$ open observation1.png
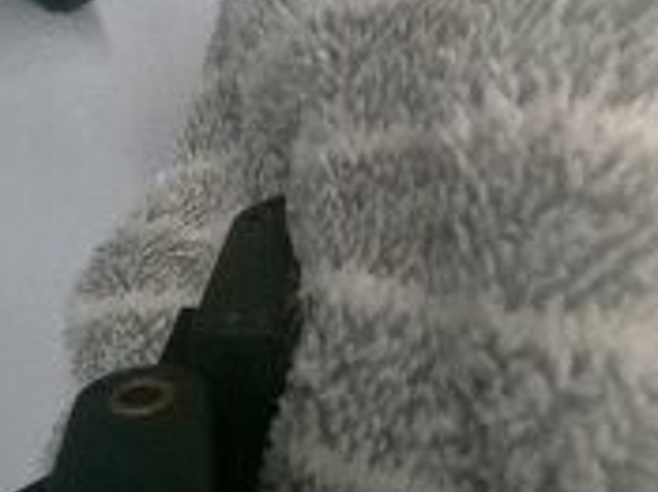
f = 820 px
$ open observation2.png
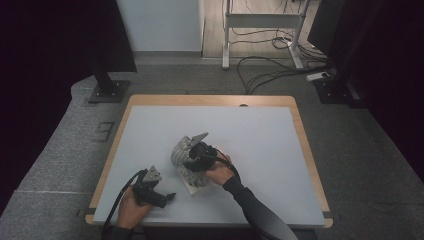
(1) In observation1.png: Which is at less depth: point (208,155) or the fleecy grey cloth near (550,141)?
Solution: fleecy grey cloth near (550,141)
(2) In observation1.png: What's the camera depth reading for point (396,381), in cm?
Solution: 6.7
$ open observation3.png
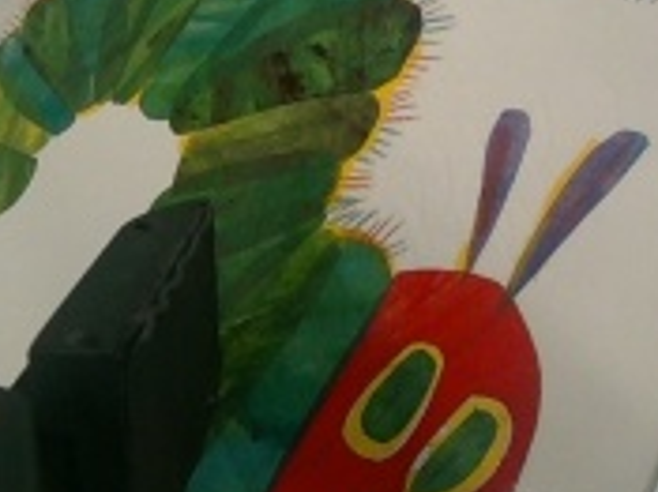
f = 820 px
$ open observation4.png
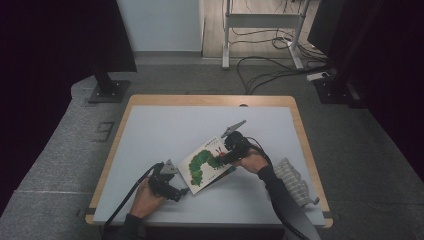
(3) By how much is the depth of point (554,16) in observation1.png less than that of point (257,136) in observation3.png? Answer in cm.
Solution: 5.8
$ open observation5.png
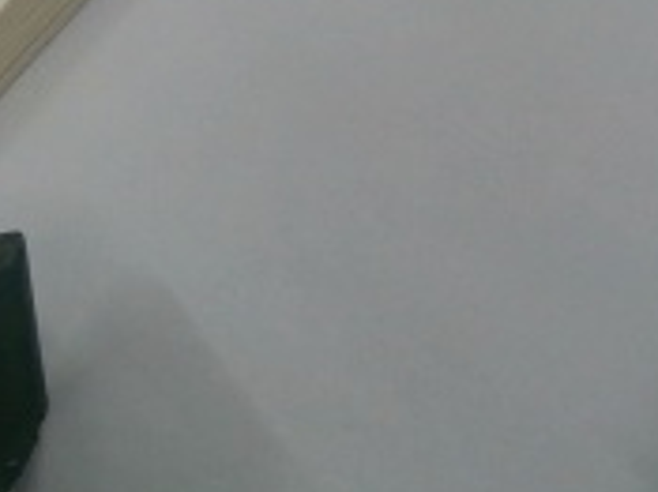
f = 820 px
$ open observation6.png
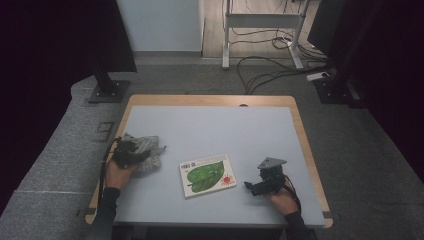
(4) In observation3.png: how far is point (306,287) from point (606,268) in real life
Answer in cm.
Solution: 3.4
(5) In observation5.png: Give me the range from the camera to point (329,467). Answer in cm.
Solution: 9.4
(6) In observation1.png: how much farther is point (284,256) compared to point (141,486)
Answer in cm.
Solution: 2.4
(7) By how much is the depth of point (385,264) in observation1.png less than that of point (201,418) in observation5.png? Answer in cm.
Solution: 2.7
